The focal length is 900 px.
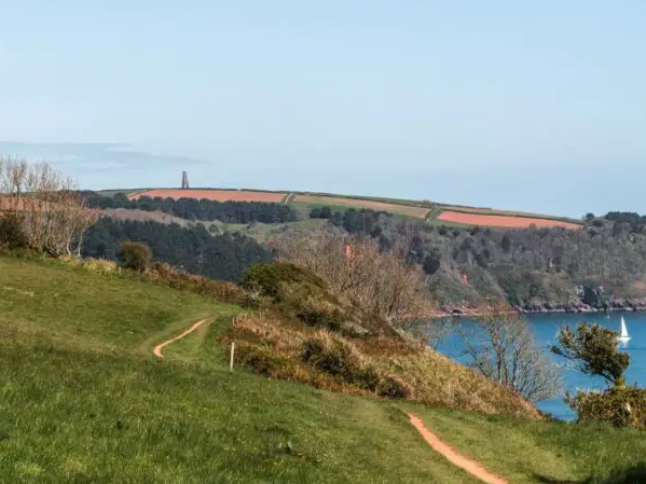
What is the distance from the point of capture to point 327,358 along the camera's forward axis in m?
52.8

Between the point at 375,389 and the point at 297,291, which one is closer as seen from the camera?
the point at 375,389

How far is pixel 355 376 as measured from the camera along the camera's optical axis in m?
51.9

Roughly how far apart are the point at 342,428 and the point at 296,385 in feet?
45.2

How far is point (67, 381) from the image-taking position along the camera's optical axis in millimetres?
22803

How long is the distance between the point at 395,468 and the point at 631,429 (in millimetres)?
13991

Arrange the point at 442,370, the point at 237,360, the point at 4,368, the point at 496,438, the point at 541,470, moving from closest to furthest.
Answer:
1. the point at 4,368
2. the point at 541,470
3. the point at 496,438
4. the point at 237,360
5. the point at 442,370

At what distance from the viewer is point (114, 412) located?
64.5 feet

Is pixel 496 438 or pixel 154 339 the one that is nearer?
pixel 496 438

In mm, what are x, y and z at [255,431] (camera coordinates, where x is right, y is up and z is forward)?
(-1642, -4589, 22048)

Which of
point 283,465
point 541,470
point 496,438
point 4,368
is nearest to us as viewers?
point 283,465

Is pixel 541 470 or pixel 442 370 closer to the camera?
pixel 541 470

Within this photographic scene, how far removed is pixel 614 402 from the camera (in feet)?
134

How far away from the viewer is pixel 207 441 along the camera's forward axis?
18.8 meters

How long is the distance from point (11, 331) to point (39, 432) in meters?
21.4

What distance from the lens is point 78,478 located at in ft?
44.3

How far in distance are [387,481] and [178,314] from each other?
43.7 m

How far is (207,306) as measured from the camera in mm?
69851

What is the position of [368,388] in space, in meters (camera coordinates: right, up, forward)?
(2.56, -8.24, 51.10)

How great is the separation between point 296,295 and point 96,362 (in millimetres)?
45031

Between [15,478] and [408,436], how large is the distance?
22269 mm

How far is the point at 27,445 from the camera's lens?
14756 millimetres

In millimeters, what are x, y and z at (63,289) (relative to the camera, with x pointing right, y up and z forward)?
(-16587, -3016, 57903)
